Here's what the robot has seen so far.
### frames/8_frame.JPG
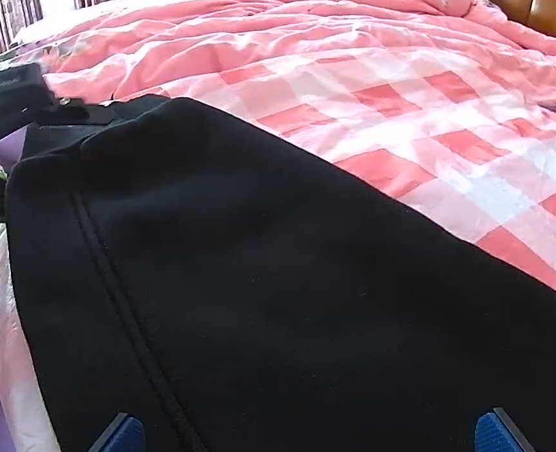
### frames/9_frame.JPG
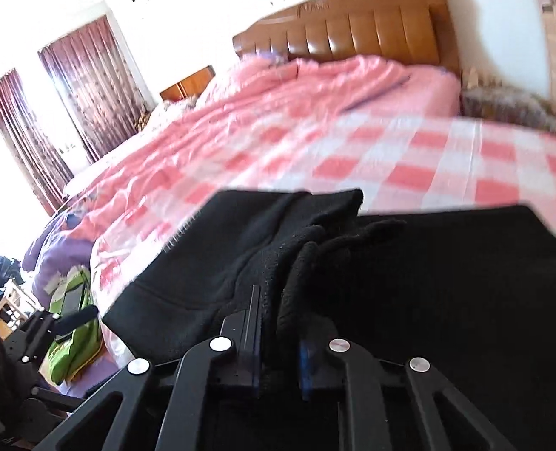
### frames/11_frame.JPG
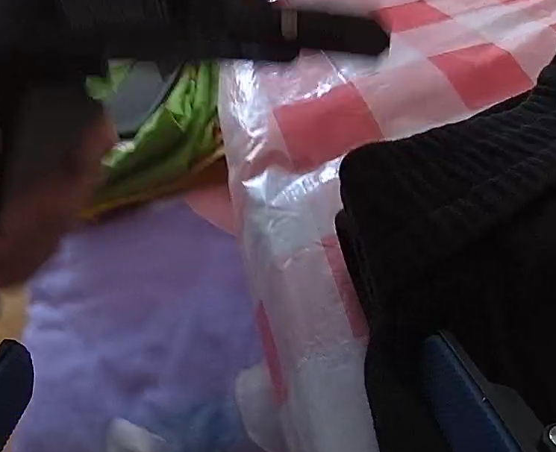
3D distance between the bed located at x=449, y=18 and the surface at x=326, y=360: 11.4 inches.
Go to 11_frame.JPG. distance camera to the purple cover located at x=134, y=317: 13.0 inches.
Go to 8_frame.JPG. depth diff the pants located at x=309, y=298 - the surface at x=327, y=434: 1.9 inches.
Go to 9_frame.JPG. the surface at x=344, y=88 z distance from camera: 35.8 inches.
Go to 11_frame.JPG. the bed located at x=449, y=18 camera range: 12.8 inches.
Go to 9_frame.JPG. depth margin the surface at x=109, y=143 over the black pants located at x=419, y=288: 128.8 inches.
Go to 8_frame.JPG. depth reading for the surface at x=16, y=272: 7.3 inches.
